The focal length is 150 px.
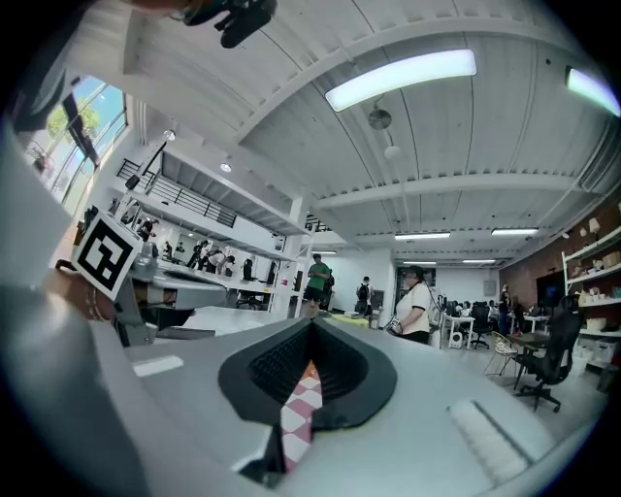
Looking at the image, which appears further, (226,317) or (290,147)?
(290,147)

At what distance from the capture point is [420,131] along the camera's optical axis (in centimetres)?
112.5

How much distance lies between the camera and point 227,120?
1.386 m

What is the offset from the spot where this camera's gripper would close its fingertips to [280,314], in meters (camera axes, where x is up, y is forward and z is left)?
(-0.956, 1.902, 0.450)

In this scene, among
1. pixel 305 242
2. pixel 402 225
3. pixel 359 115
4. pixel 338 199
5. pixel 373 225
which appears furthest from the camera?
pixel 305 242

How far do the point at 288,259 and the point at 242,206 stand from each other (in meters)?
0.837

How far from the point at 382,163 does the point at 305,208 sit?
1.433 m

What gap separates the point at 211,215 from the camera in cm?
606.2

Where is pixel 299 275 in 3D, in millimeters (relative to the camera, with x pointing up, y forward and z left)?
(-1087, 5257, 463)

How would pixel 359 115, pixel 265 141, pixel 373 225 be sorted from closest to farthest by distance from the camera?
pixel 359 115 < pixel 265 141 < pixel 373 225

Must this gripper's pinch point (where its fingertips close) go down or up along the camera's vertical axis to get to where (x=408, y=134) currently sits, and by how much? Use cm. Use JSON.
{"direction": "up", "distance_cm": 129.1}

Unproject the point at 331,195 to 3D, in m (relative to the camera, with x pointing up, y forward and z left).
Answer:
(0.974, 2.754, -0.378)

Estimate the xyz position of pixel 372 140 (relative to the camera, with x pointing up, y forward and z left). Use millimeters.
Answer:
(1241, 1434, -708)

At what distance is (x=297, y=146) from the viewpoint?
5.748 ft

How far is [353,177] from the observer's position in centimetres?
214.3

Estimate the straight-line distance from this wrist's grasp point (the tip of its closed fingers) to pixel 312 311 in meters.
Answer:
3.358

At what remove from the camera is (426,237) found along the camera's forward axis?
8.206ft

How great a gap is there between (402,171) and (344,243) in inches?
119.05

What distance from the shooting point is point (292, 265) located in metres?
2.096

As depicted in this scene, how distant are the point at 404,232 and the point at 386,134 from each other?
2976mm

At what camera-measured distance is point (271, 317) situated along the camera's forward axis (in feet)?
5.786

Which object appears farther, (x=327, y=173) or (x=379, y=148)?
(x=327, y=173)

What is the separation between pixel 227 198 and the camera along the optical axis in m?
1.381

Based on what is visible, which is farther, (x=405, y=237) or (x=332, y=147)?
(x=405, y=237)

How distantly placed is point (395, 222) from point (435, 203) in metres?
1.084

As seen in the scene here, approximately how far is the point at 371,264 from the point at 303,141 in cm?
425.2

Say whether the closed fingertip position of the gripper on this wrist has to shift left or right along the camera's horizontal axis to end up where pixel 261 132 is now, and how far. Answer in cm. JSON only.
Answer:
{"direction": "left", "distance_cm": 65.2}
